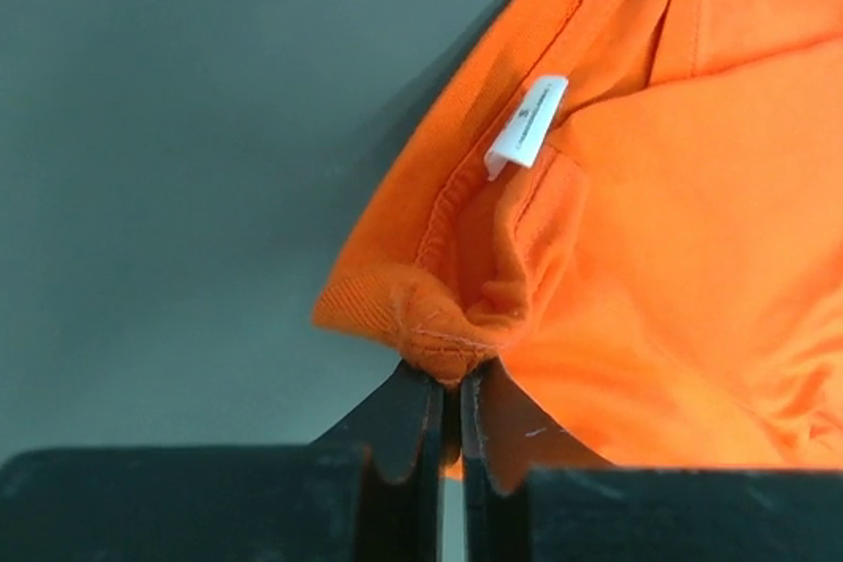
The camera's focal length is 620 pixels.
check: width of the white label < 3 cm? True or false? true
which one is more distant the orange t-shirt or the white label the orange t-shirt
How long is the white label at its longest point? 3.0 cm
